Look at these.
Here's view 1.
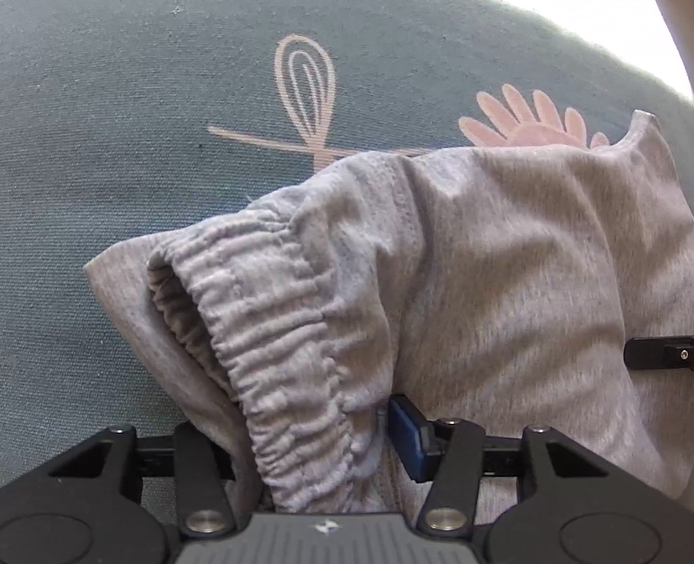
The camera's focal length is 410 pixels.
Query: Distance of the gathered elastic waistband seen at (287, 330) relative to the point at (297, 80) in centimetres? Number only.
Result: 11.9
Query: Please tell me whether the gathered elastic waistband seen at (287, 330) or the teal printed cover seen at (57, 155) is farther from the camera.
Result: teal printed cover
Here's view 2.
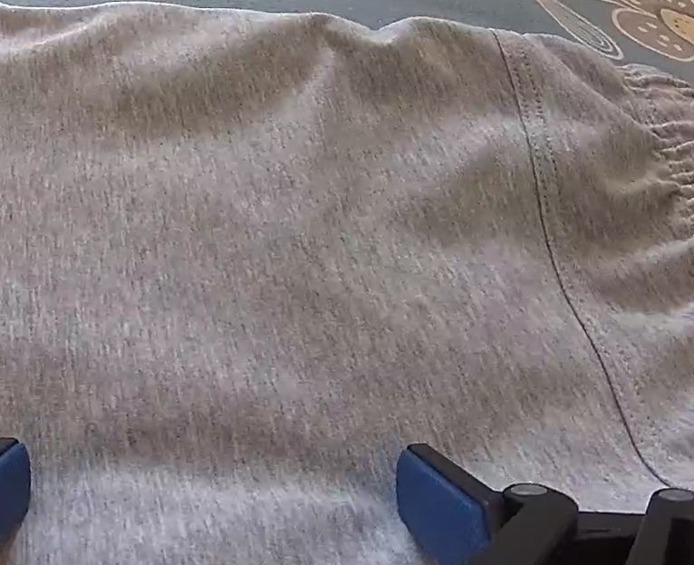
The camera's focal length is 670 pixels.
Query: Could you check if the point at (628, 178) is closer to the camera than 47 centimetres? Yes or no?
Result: Yes
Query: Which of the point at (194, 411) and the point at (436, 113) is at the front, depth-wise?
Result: point at (194, 411)
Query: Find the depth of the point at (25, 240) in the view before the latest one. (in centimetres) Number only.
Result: 12.6
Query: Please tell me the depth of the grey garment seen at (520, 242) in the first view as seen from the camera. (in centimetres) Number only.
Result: 12.9
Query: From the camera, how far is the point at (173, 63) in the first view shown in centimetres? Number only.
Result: 14.7
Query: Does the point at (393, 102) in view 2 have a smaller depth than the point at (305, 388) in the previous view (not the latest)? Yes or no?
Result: No
